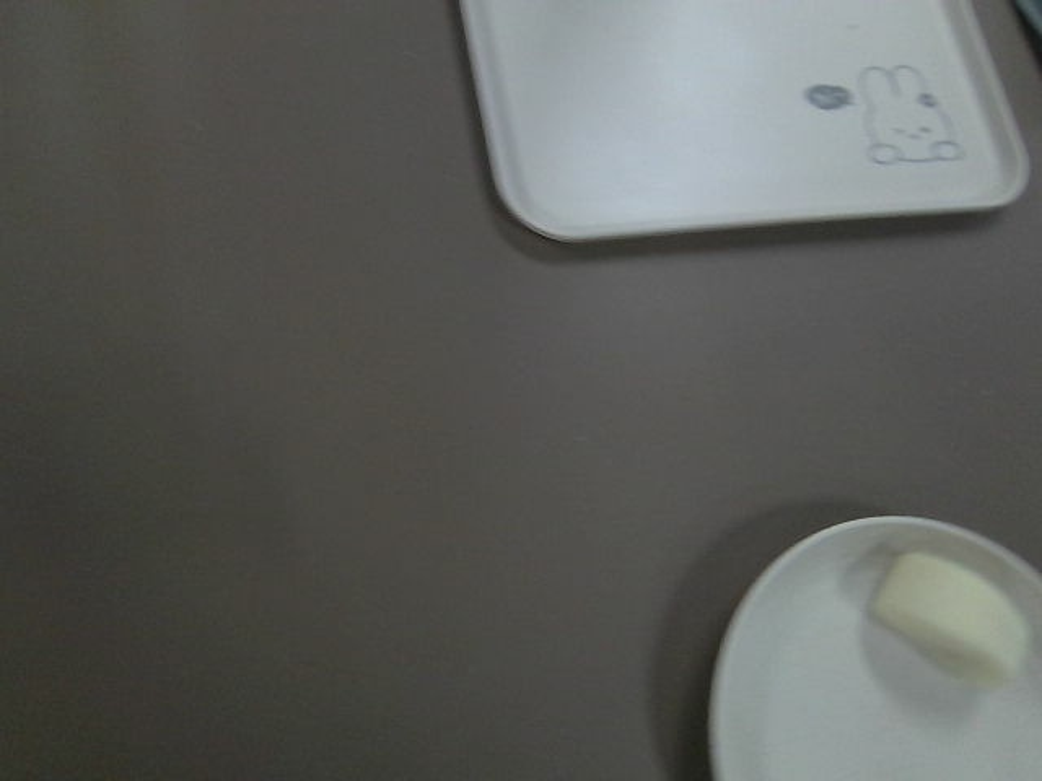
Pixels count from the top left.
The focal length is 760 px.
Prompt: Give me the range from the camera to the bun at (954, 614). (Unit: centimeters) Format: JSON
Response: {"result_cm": 34.1}

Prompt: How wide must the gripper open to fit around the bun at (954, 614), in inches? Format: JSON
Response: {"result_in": 1.7}

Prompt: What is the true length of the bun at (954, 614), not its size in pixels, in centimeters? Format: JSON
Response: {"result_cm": 7.1}

